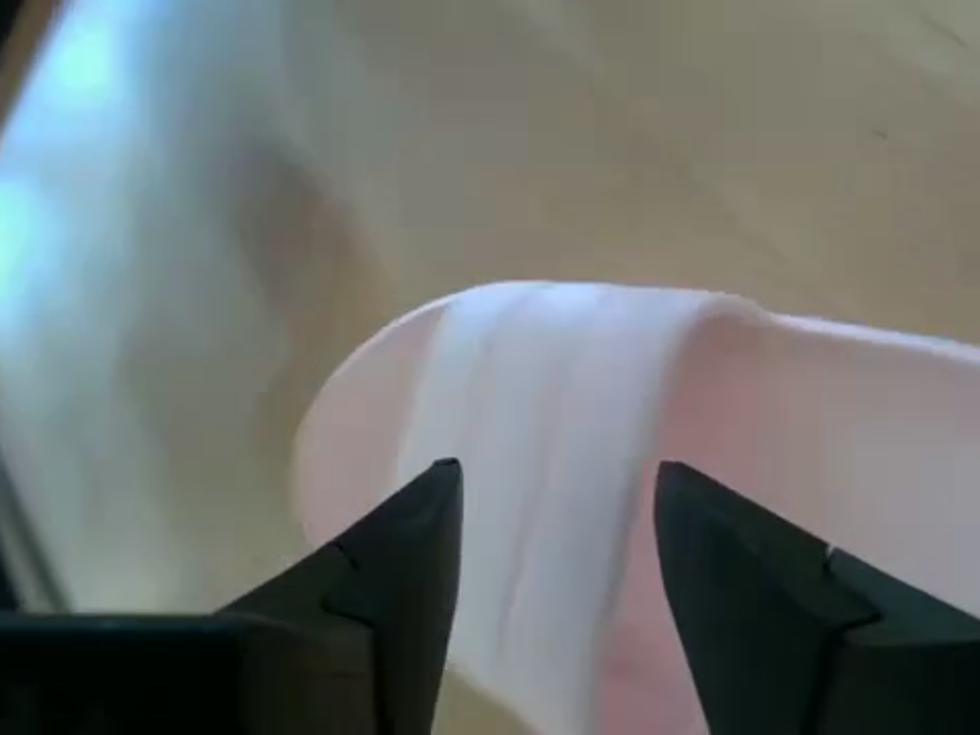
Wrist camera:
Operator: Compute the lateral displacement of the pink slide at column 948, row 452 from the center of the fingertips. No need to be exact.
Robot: right by 9 cm
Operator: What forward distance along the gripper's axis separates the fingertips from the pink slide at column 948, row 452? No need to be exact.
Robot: roughly 4 cm
